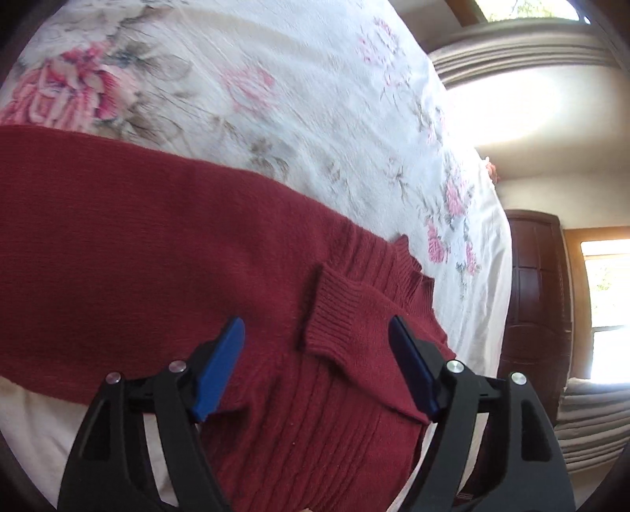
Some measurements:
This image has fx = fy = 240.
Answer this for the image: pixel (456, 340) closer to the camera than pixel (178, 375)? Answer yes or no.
No
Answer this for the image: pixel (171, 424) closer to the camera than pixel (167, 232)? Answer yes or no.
Yes
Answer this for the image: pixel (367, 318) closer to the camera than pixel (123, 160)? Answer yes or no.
No
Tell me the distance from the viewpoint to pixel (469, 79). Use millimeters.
About 932 mm
